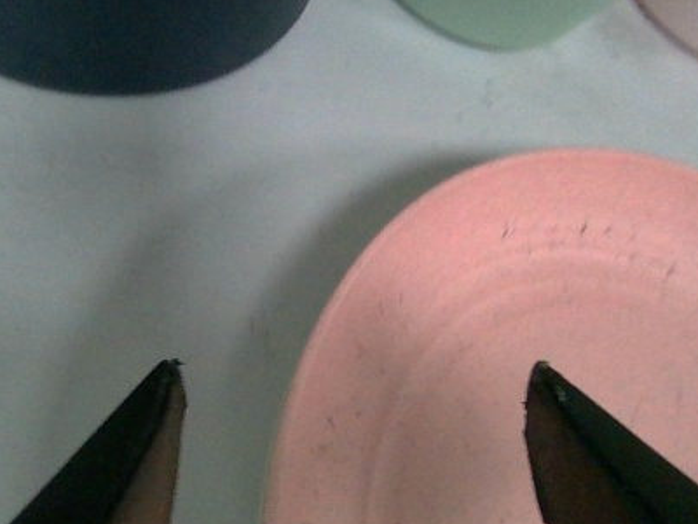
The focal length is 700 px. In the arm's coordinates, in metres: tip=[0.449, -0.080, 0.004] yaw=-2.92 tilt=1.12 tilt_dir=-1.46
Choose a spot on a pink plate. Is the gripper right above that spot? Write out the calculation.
Pink plate: at (670, 292)
Going straight down, the gripper lands at: (225, 489)
Error right in the picture: about 0.138 m
Error up in the picture: about 0.066 m
Picture right, in the arm's axes = (cos(yaw), sin(yaw)) = (cos(-2.92), sin(-2.92)) = (-0.976, -0.220)
Picture up, in the arm's axes = (-sin(yaw), cos(yaw)) = (0.220, -0.976)
Move = error right * picture right + error up * picture up = 0.138 * (-0.976, -0.220) + 0.066 * (0.220, -0.976) = (-0.120, -0.095) m
Target = tip + move = (0.449, -0.080) + (-0.120, -0.095) = (0.329, -0.175) m
Distance to move = sqrt((-0.120)^2 + (-0.095)^2) = 0.153 m
Lined up (within 0.02 m)? 0.153 >= 0.02, so no
